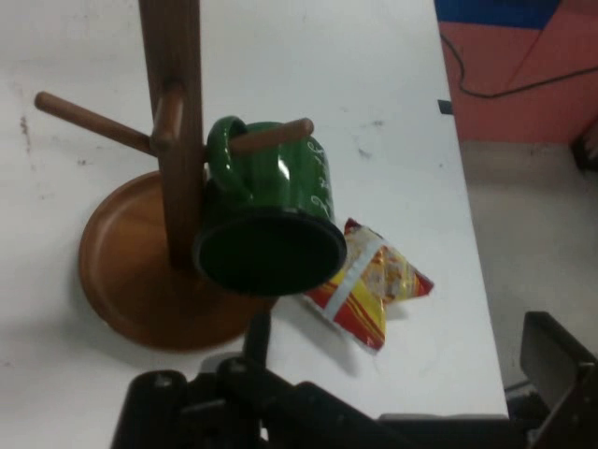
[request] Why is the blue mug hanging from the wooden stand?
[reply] The mug on the stand is actually green, not blue.
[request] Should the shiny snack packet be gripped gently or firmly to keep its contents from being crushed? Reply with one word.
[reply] Gently
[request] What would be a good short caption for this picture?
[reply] Mug on a wooden stand beside a snack packet
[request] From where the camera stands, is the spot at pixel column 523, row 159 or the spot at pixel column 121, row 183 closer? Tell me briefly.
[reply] The spot at pixel column 121, row 183 sits closer.
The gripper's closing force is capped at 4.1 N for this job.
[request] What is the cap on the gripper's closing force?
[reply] 4.1 N
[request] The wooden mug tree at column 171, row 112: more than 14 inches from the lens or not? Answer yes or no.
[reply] no
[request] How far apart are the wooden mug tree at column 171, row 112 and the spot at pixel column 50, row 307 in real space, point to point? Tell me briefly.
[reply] ~9.7 inches
